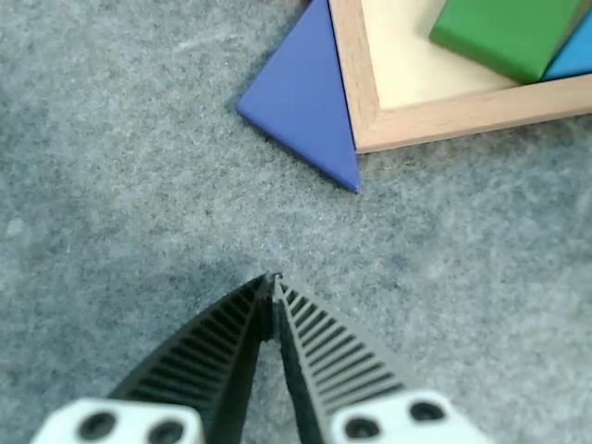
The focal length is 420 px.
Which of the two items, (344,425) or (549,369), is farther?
(549,369)

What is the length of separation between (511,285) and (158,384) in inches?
4.00

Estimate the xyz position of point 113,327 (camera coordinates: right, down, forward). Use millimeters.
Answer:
(-59, 34, 137)

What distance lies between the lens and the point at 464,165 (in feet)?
0.430

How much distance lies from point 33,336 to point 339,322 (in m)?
0.105

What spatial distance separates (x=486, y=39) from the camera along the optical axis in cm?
12.4

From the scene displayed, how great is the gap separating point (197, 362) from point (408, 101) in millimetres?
97

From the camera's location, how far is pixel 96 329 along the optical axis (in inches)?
5.39

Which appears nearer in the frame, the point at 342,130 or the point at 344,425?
the point at 344,425

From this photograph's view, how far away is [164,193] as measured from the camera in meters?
0.138

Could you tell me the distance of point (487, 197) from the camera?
0.129 metres

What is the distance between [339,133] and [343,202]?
0.022 m

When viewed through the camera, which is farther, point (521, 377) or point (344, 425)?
point (521, 377)

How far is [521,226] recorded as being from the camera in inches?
5.00

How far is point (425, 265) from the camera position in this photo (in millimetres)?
129

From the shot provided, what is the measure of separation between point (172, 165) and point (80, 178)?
3.2 centimetres

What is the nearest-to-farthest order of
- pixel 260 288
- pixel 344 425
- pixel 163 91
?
pixel 344 425 → pixel 260 288 → pixel 163 91

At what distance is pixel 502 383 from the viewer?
0.124 m

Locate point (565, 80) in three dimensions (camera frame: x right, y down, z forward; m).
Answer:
(0.079, -0.042, 0.123)

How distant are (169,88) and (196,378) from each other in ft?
0.319

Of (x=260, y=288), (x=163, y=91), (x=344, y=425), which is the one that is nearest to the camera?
(x=344, y=425)

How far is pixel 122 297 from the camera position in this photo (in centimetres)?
13.7

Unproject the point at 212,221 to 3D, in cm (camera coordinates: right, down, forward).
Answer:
(-2.7, 0.0, 13.6)
